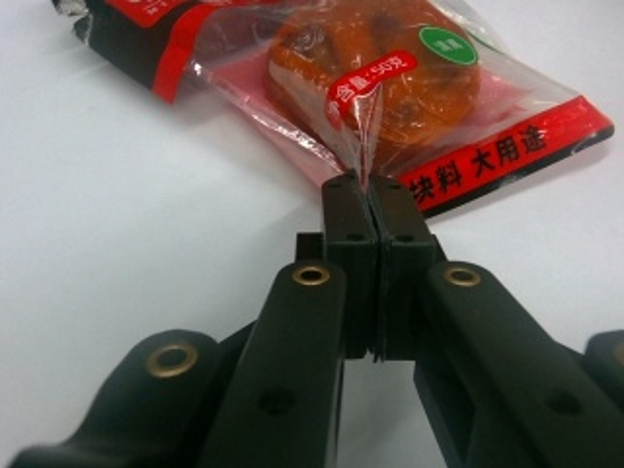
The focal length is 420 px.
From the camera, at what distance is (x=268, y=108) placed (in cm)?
11.4

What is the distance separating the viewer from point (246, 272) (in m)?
0.110

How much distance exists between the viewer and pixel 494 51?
0.137 meters

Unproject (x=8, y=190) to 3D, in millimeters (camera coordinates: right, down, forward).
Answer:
(-84, -12, 121)

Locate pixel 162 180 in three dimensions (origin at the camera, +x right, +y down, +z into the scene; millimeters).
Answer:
(-42, -15, 123)

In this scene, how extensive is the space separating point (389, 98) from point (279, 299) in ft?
0.190

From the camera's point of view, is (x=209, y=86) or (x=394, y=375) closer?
(x=394, y=375)

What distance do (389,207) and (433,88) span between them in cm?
3.5

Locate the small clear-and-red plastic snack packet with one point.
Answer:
(379, 92)

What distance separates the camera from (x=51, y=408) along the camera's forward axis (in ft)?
0.309

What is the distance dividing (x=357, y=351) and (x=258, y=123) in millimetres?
67

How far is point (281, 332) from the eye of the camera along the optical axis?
0.062 m

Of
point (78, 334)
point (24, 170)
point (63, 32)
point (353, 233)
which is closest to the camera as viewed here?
point (353, 233)

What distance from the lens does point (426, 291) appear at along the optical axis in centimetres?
7.4

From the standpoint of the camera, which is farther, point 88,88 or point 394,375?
point 88,88

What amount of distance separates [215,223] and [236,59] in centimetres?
4.6

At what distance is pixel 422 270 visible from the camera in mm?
79

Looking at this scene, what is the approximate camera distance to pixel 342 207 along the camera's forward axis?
9.1cm
